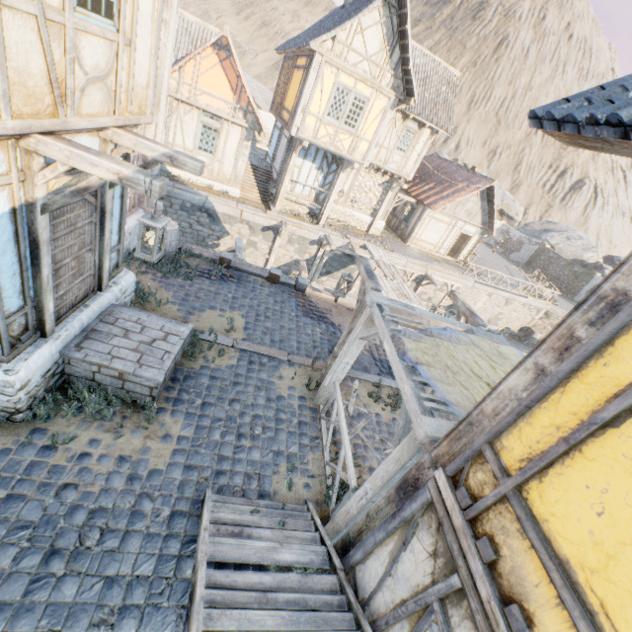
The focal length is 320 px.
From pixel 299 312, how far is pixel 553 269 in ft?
118

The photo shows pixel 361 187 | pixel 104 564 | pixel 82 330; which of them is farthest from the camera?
pixel 361 187

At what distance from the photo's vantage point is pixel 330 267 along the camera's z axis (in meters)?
18.8

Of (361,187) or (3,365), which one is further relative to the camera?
(361,187)

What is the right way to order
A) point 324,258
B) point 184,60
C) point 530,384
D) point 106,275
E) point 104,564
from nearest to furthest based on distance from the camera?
1. point 530,384
2. point 104,564
3. point 106,275
4. point 184,60
5. point 324,258

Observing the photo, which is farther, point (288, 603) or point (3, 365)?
point (3, 365)

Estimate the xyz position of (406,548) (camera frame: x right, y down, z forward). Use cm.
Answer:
(91, 234, 318)

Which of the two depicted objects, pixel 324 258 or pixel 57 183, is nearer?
pixel 57 183

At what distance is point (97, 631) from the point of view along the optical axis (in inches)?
135

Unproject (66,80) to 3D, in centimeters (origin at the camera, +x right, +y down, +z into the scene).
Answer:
(-272, -257, 345)

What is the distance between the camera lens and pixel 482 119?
205 ft

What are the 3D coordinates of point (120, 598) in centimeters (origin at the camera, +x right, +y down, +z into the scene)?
(-228, 331, 370)

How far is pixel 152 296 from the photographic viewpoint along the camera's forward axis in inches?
307

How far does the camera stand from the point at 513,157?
60.0m

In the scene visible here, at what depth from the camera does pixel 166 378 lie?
5.96 metres

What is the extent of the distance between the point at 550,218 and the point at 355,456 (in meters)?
65.2

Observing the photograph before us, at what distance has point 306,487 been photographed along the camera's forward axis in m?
5.64

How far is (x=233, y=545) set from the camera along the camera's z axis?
392cm

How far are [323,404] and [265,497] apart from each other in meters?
2.45

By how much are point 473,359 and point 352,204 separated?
17384 mm

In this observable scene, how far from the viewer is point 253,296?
9.86m

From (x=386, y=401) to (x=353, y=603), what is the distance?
519 cm

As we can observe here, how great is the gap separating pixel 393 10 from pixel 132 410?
53.3 ft
